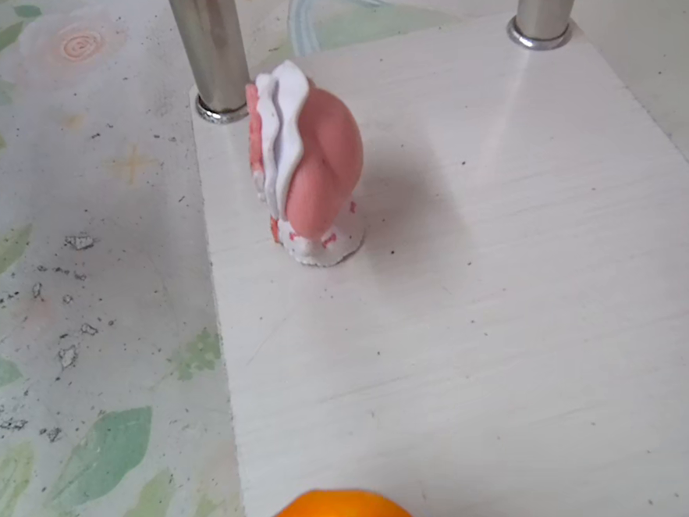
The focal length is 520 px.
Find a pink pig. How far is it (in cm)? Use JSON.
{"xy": [303, 130], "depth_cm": 15.5}
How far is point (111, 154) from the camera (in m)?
0.33
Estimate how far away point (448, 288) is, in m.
0.19
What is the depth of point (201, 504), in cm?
22.3
